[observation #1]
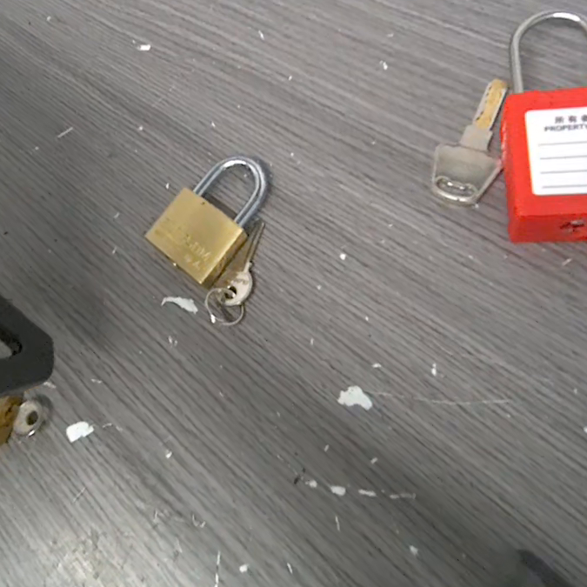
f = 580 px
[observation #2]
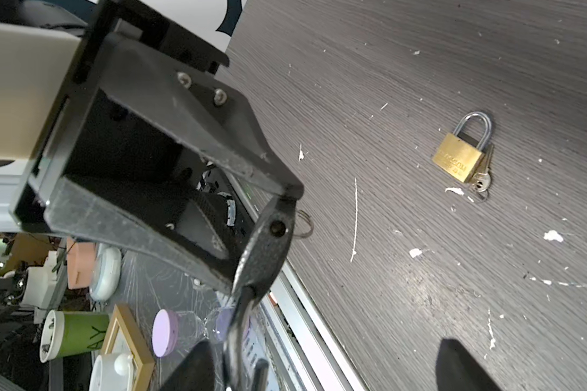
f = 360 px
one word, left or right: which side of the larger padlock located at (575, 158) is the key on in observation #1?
Left
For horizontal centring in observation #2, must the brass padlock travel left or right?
Left
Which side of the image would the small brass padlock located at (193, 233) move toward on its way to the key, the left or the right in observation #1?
Right
